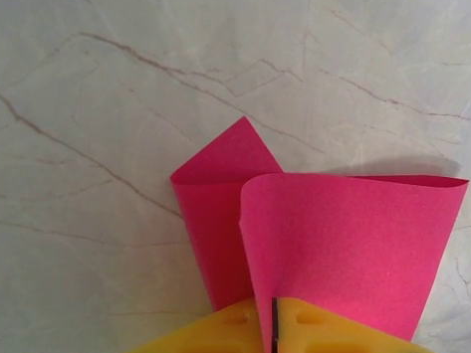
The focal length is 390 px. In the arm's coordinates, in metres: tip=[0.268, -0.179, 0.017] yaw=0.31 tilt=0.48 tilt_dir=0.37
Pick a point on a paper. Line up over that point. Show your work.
Paper: pixel (354, 240)
Spot straight below the gripper: (267, 311)
Offset right in the image ≈ 0.021 m
Offset up in the image ≈ 0.017 m
Image right, in the arm's axes = (cos(yaw), sin(yaw)) = (cos(0.31), sin(0.31)) = (0.952, 0.305)
Image up, in the arm's axes = (-sin(yaw), cos(yaw)) = (-0.305, 0.952)
Move = offset right × image right + offset up × image up = 0.021 × (0.952, 0.305) + 0.017 × (-0.305, 0.952) = (0.015, 0.023) m
Goal = tip + move = (0.268, -0.179) + (0.015, 0.023) = (0.283, -0.156) m
Length of the move = √(0.015² + 0.023²) = 0.027 m
Lined up already (within 0.02 m)? 0.027 ≥ 0.02, so no
